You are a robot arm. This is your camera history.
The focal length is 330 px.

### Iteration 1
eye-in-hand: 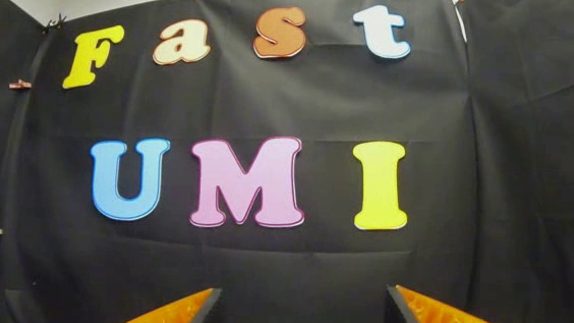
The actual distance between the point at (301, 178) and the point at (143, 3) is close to 44in.

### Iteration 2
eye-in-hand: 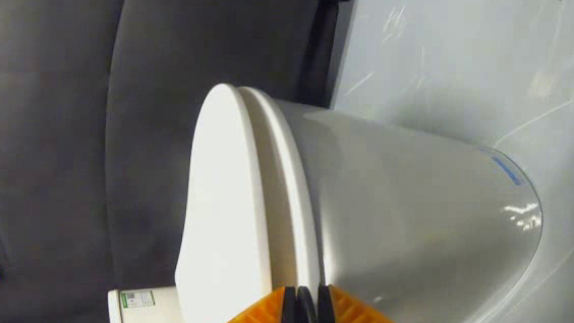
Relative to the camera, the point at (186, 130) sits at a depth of 34in.

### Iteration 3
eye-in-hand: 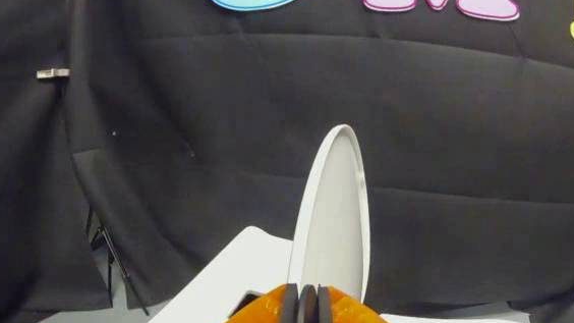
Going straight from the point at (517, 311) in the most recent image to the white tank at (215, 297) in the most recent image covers 51in.
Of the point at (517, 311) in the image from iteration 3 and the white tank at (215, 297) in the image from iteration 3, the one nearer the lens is the white tank at (215, 297) in the image from iteration 3.

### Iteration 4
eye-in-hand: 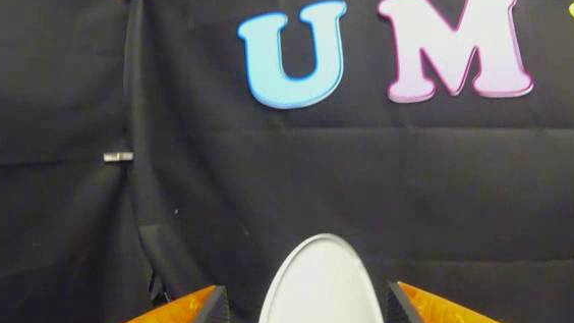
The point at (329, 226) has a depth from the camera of 37in.
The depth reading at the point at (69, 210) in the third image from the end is 30in.
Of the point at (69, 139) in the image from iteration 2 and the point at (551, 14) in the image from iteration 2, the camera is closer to the point at (551, 14) in the image from iteration 2.
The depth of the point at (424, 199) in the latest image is 31in.
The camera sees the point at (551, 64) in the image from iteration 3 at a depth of 22in.
